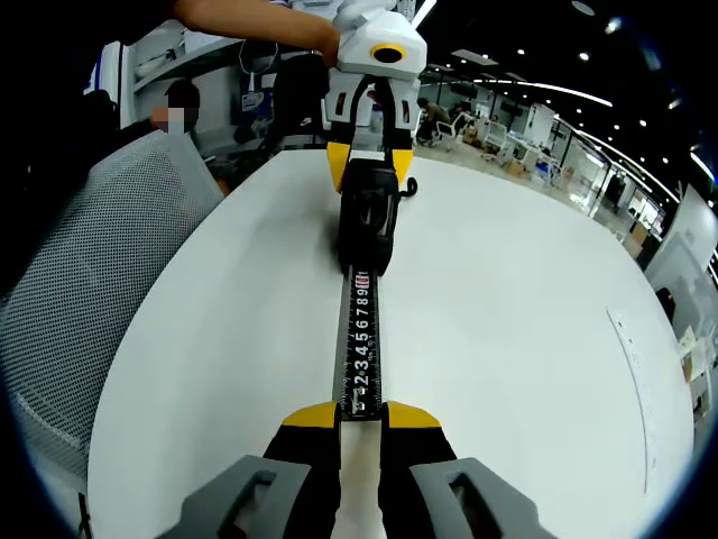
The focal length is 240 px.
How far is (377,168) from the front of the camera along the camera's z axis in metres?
0.175

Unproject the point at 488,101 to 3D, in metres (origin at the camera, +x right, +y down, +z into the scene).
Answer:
(2.705, -3.965, 3.405)

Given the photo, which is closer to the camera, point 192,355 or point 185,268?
point 192,355

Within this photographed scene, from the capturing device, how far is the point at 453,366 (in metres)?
0.151

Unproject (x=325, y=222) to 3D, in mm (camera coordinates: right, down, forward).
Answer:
(-41, -71, 257)

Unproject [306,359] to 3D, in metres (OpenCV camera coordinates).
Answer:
(-0.036, 0.048, 0.146)

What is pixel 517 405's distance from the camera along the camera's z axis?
13.0cm

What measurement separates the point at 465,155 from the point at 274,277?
411.7 centimetres

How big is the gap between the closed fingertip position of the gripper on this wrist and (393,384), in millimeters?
21

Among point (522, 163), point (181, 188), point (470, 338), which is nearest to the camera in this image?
point (470, 338)

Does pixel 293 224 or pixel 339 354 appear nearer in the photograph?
pixel 339 354

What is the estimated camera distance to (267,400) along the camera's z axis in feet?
0.407

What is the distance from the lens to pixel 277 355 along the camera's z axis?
146 mm

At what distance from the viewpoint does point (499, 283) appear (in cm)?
21.5

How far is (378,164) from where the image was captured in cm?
18.7

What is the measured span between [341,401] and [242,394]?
0.207ft

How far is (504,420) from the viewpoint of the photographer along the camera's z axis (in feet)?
0.403

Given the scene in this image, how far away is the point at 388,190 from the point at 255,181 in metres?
0.278

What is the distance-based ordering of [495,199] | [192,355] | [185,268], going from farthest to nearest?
[495,199], [185,268], [192,355]

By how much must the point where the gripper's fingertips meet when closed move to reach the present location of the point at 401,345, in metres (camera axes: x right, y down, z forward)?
(0.023, -0.021, 0.035)

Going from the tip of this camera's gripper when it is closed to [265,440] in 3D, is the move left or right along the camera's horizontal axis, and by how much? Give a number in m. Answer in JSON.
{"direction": "left", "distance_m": 0.059}

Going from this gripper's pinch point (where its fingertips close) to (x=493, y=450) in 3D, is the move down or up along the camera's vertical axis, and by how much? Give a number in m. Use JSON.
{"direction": "down", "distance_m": 0.044}

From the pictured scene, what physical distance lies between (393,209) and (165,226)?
0.270 meters

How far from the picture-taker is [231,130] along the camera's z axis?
1.071m

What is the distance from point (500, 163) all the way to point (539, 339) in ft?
14.646

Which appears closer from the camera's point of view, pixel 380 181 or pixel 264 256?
pixel 380 181

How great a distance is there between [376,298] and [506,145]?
4666 mm
